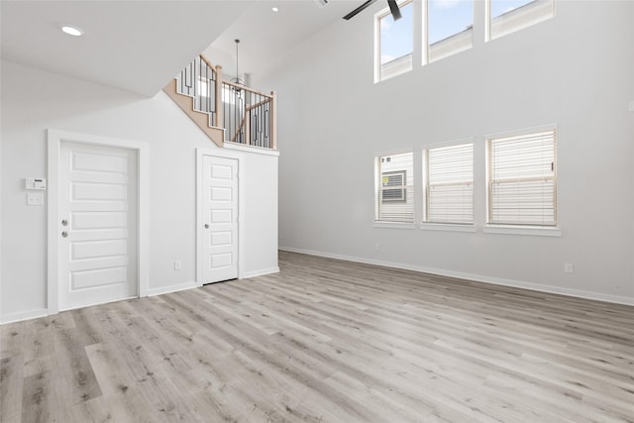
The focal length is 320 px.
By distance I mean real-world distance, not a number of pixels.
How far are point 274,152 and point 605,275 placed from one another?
516 centimetres

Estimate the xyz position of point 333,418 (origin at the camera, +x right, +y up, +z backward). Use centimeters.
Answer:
(9, -116, -178)

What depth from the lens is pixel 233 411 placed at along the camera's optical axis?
72.6 inches

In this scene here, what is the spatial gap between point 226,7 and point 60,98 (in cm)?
262

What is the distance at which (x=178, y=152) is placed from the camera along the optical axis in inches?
180

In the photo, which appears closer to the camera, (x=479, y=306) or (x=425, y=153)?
(x=479, y=306)

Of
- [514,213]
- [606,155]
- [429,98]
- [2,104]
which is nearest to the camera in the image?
[2,104]

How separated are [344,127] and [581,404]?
20.9 ft

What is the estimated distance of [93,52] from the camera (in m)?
3.11

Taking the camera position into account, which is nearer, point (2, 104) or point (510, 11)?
point (2, 104)

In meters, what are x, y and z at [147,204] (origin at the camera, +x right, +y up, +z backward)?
(-2.28, 0.09, -4.26)

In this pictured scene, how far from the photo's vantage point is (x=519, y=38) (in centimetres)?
473

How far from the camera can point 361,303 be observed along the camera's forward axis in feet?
13.0

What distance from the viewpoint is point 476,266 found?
5.18 m

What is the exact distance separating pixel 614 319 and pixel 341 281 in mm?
3298

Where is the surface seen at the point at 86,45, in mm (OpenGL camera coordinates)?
(-2166, 1565, -2980)

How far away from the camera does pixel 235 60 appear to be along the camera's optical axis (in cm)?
955

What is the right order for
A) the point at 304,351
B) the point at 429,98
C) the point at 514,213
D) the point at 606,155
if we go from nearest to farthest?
the point at 304,351
the point at 606,155
the point at 514,213
the point at 429,98

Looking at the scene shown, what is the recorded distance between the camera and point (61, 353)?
8.58 ft

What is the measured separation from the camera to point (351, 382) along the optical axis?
7.04 ft

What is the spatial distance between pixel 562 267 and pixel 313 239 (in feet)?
16.9

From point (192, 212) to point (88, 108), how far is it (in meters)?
1.79
